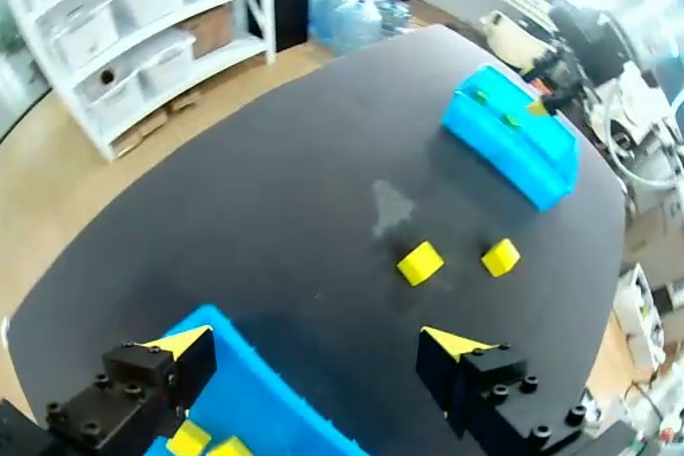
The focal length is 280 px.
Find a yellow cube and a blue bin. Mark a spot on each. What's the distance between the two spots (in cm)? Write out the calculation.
Yellow cube: at (423, 262), depth ≈ 26.7 cm
Blue bin: at (530, 153), depth ≈ 29.0 cm
Difference across the image ≈ 22.9 cm
Depth difference = 29.0 − 26.7 = 2.3 cm
Straight-line distance = √(difference across the image² + depth difference²) = √(22.9² + 2.3²) = 23.0 cm
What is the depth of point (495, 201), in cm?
33.8
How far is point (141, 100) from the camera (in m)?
1.101
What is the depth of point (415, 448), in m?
0.215
